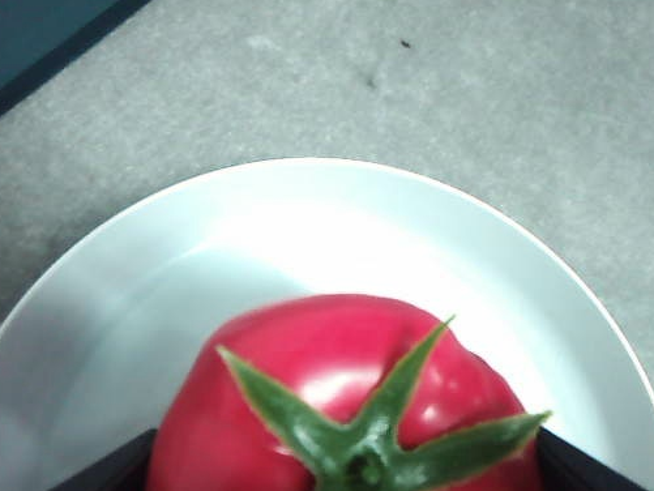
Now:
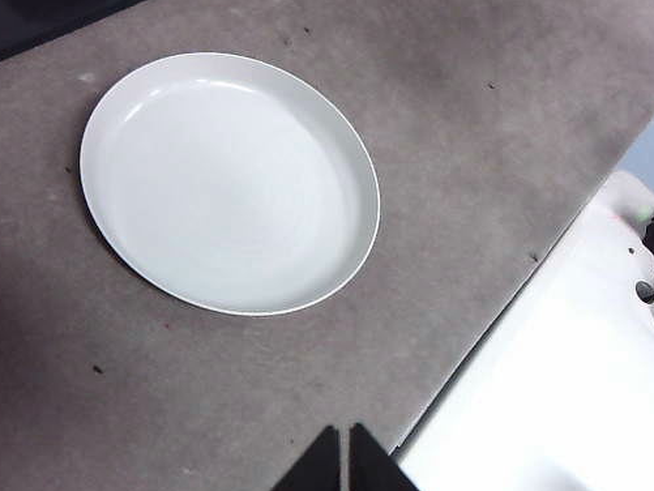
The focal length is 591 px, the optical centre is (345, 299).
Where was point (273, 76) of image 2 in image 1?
[366, 182]
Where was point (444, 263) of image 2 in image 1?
out of view
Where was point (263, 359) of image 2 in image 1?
out of view
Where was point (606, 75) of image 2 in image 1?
out of view
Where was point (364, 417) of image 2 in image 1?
out of view
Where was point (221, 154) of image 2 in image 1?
hidden
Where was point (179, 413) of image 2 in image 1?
out of view
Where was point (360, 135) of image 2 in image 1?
[560, 251]
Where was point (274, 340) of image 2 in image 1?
out of view
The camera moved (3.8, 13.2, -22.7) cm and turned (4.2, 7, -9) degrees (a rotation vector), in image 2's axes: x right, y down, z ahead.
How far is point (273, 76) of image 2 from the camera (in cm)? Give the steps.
In image 1: (366, 182)
Lens distortion: small
Without the rotation = (366, 182) rotated by (-4.2, -7, 9) degrees = (309, 225)
Shift in y = 225 - 76 = 149 px
Pixels from centre = 225 - 299 = -74 px
Depth = (focal length * move down - pixels from centre * move ahead) / shift = (591 * 13.2 - (-74) * (-22.7)) / 149 = (7801.2 - 1679.8) / 149 = 6121.4 / 149 = 41.1 cm
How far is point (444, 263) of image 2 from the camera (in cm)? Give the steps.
In image 1: out of view, so can't triangulate
Depth by eye ≈ 42.9 cm
